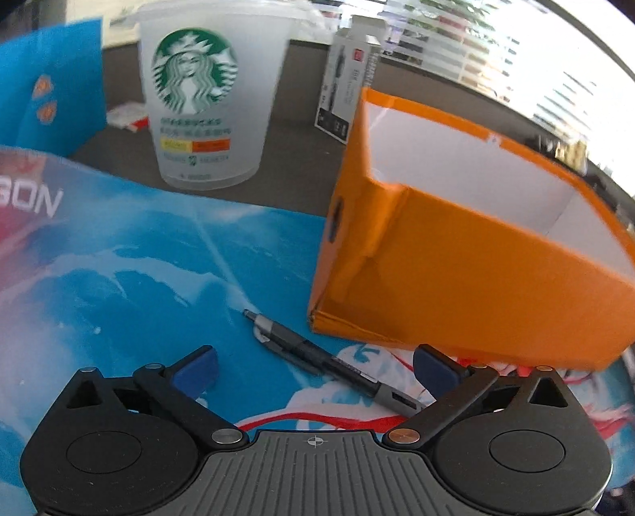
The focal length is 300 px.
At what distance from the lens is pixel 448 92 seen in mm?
368

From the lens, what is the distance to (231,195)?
26.2cm

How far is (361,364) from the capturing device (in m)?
0.165

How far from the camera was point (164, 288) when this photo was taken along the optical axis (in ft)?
0.579

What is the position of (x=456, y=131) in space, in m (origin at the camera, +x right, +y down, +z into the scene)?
(0.134, -0.125, 0.253)

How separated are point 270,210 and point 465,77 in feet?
1.172

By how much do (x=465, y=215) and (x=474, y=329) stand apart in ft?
0.235

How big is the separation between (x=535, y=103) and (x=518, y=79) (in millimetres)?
50

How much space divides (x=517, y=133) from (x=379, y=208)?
43.3cm

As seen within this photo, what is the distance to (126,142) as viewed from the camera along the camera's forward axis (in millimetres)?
324

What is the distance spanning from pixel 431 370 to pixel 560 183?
304 mm

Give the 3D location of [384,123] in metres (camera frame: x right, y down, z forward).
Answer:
(0.063, -0.128, 0.261)

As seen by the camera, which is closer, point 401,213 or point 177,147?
point 401,213

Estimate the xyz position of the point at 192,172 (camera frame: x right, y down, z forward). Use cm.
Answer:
(-11.2, -7.8, 24.8)

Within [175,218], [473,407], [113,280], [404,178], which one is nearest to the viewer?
[473,407]

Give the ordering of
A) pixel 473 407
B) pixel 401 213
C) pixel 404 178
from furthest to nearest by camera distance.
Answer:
pixel 404 178, pixel 401 213, pixel 473 407

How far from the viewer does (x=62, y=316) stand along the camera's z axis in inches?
5.60

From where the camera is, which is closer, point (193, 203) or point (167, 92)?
point (167, 92)

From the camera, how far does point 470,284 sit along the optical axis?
12.5 centimetres

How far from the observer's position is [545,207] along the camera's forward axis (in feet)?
0.924

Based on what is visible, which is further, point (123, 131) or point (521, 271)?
point (123, 131)

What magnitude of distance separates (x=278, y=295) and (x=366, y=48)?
0.307 meters

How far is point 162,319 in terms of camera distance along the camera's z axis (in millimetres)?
161
